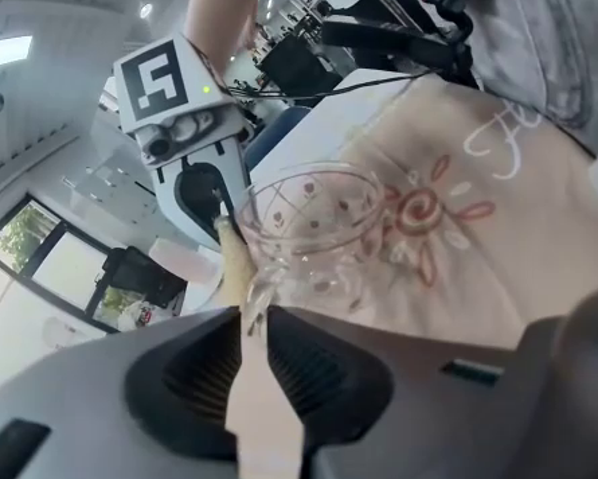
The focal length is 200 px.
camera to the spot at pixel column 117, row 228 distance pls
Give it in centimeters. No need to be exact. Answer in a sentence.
Looking through the camera, the spot at pixel column 117, row 228 is about 162 centimeters away.
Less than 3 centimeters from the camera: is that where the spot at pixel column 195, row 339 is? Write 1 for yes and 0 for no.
0
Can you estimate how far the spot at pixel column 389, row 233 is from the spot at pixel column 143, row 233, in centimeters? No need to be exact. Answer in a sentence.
The distance of the spot at pixel column 143, row 233 from the spot at pixel column 389, row 233 is about 228 centimeters.
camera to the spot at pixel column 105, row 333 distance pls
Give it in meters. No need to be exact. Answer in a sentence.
The z-distance from the camera to the spot at pixel column 105, row 333 is 1.47 meters.
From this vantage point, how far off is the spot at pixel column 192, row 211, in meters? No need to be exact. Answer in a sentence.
The camera is separated from the spot at pixel column 192, row 211 by 0.17 meters.
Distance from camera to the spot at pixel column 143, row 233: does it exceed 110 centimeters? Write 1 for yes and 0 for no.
1
